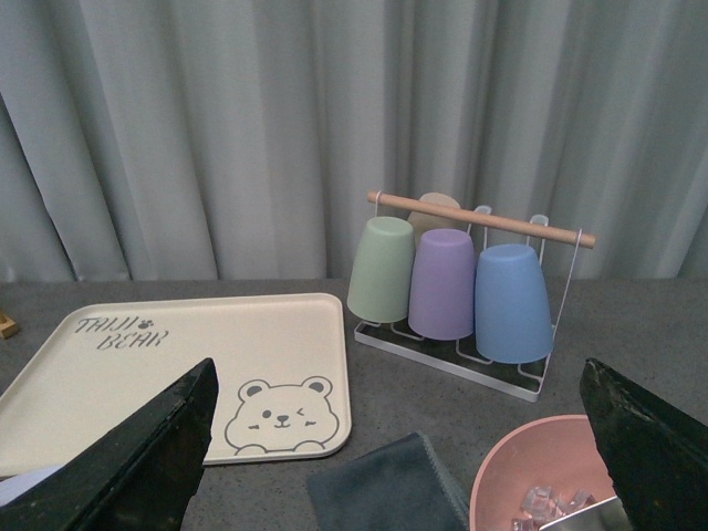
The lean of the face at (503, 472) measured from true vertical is 13 deg.
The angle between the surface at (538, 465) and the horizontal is 73 deg.
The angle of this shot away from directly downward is 61 deg.
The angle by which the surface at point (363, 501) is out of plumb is 84 deg.
